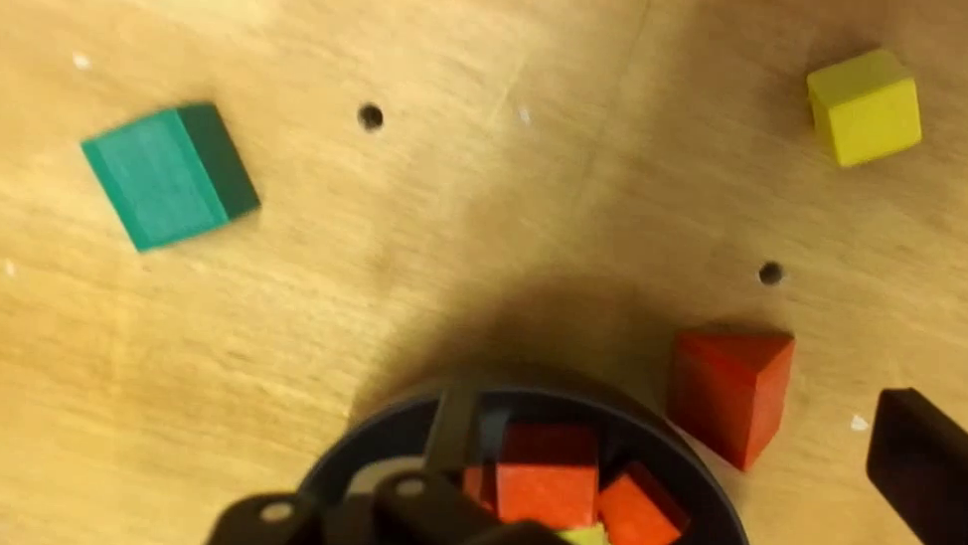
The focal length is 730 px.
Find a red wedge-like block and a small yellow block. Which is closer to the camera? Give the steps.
Red wedge-like block: at (731, 395), depth ≈ 26.0 cm
Small yellow block: at (869, 108), depth ≈ 23.6 cm
Compare the depths: 23.6 < 26.0
Closer: small yellow block
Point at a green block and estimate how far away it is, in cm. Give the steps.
Position in the image: (163, 180)
Endpoints: (111, 203), (234, 146)
Span in the image = √((234 - 111)² + (203 - 146)²) = 136 px
Physical span ≈ 4.5 cm
Distance = focal length × physical span / span in the image = 730 × 4.5 / 136 = 24.2 cm
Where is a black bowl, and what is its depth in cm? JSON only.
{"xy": [727, 513], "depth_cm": 25.9}
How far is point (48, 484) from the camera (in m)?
0.327
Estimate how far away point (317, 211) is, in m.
0.276
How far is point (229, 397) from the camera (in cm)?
30.8
